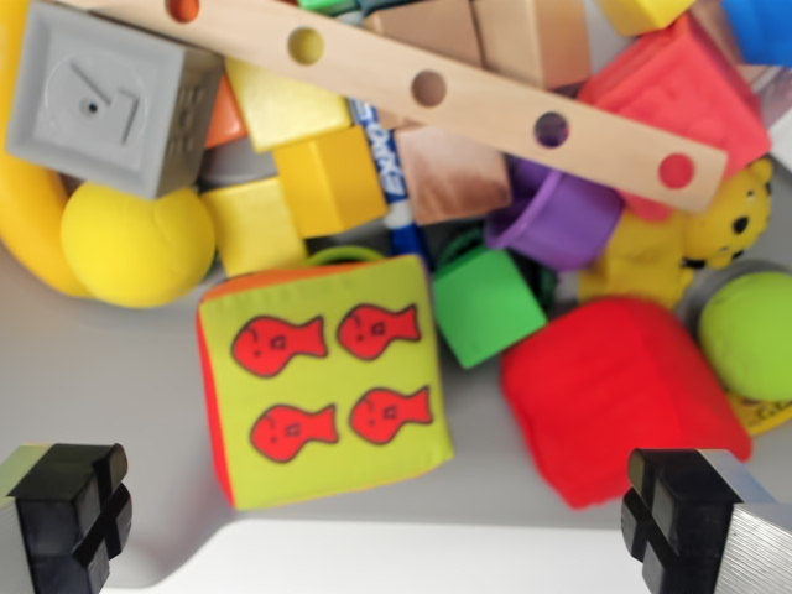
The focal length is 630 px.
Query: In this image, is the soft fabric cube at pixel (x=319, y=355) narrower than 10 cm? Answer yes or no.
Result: yes
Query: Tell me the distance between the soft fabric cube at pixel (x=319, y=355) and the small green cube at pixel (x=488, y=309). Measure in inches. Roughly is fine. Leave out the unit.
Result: 4
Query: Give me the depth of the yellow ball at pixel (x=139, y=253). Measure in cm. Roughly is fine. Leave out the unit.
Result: 25
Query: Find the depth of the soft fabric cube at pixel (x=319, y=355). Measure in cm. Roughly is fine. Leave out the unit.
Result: 21
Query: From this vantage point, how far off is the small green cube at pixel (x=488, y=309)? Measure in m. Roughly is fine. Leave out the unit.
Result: 0.29
